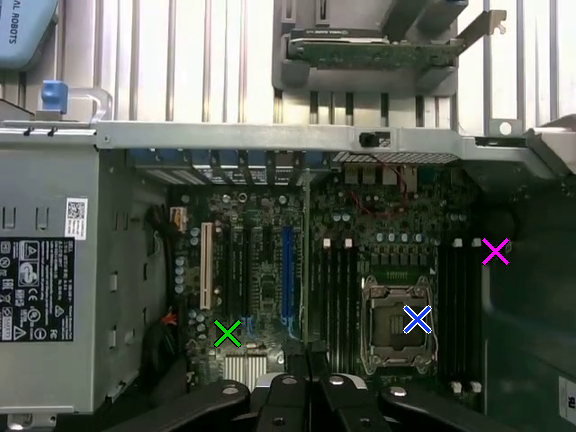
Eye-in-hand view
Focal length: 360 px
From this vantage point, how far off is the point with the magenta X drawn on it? 0.356 meters
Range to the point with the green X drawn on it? 0.365 meters
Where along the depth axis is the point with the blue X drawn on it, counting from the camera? 0.370 meters
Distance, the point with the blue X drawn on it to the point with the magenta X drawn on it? 0.105 meters
